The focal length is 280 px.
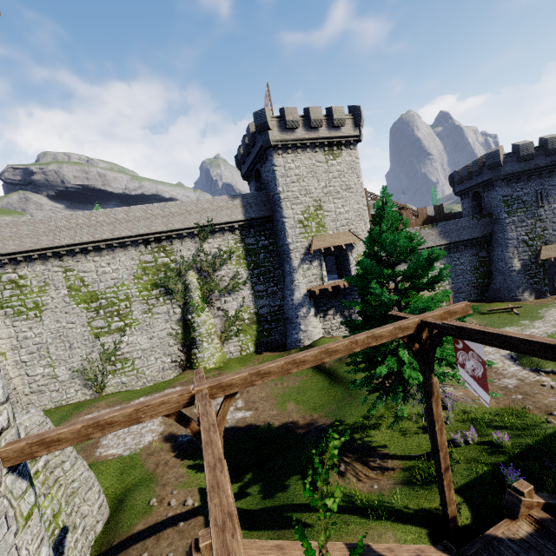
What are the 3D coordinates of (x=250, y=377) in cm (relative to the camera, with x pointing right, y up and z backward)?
(-61, -222, -620)

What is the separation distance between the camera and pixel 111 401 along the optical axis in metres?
22.3

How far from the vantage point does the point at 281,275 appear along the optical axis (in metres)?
30.0

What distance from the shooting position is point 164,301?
26.4 meters

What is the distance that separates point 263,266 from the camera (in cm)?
2939

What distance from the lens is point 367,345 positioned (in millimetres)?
7156

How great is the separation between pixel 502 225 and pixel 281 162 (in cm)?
2624

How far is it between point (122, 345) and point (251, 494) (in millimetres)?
19043

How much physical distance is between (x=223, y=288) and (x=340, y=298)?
12.2 metres

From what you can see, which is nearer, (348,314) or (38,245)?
(38,245)

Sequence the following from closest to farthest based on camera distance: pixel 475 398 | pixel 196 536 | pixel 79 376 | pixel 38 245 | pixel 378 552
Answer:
pixel 378 552
pixel 196 536
pixel 475 398
pixel 38 245
pixel 79 376

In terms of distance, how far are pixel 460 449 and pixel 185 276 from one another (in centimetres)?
2372

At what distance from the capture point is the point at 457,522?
8.30 meters

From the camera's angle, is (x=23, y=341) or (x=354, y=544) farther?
(x=23, y=341)

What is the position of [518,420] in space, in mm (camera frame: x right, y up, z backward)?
(11179, -6651, -12938)

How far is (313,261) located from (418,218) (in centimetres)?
1531

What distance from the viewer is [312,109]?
2645 cm

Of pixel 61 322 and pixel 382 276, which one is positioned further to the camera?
pixel 61 322

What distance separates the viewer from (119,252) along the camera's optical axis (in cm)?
2512

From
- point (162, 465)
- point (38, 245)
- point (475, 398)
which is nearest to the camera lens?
point (162, 465)

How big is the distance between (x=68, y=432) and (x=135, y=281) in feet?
74.0

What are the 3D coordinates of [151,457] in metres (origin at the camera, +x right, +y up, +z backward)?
(-6.86, -9.74, -15.09)

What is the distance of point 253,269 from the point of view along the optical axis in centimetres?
2905
